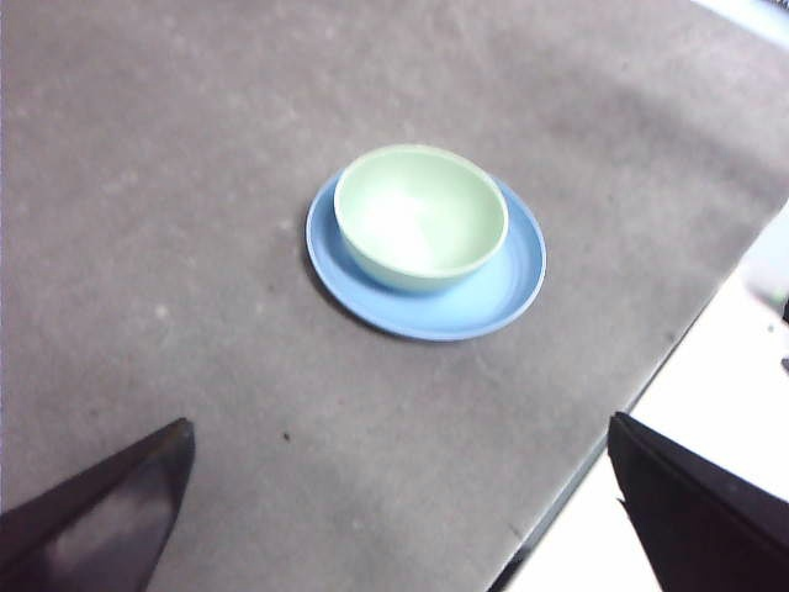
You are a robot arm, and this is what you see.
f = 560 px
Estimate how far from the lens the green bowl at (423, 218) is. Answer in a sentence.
The green bowl at (423, 218) sits 506 mm from the camera.
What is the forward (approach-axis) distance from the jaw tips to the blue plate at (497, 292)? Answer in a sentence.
Projected onto the approach axis, the distance from the fingertips to the blue plate at (497, 292) comes to 326 mm.
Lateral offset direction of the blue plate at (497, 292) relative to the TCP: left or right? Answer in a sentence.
The lateral correction needed for the blue plate at (497, 292) is to the right.
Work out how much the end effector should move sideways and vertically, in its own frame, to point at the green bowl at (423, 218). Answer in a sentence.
The alignment correction needed for the green bowl at (423, 218) in gripper coordinates is 17 mm right and 40 mm down.
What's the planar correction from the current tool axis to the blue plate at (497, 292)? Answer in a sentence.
In the gripper's frame, pointing the fingers straight at the blue plate at (497, 292) calls for a shift of 76 mm right and 87 mm down.
